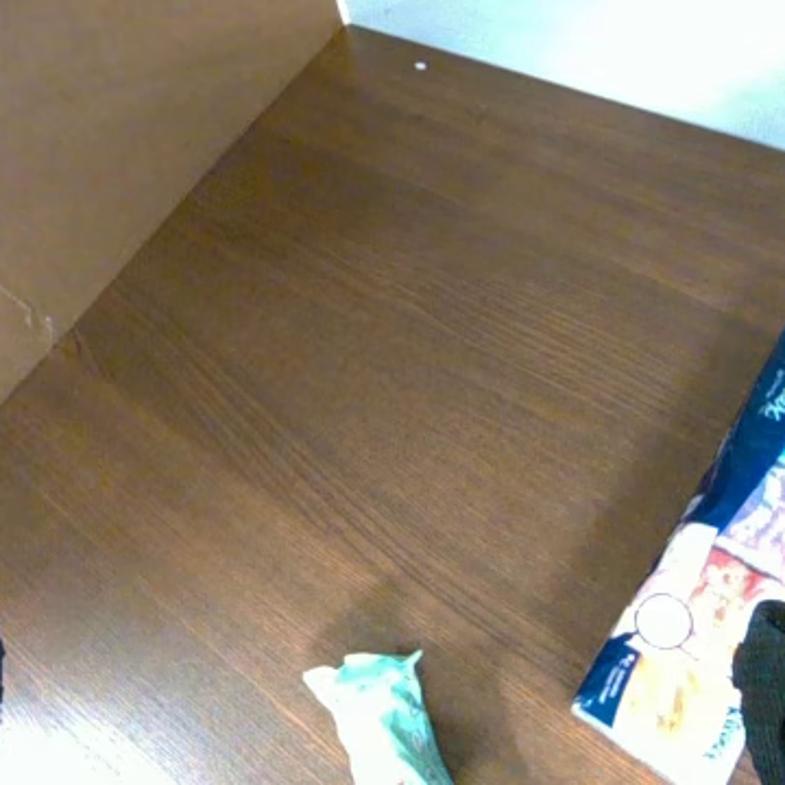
Am I to the right of the mint green packet @ (367, 690), meaning I should slide left? Yes or no? Yes.
How far is the wrapper @ (751, 544) from where the fingertips are? The wrapper @ (751, 544) is located 0.320 m from the end effector's fingertips.
Approach-axis distance from fingertips to the mint green packet @ (367, 690), please. Moving straight along its axis, the tool tip reaches the level of the mint green packet @ (367, 690) after 0.198 m.
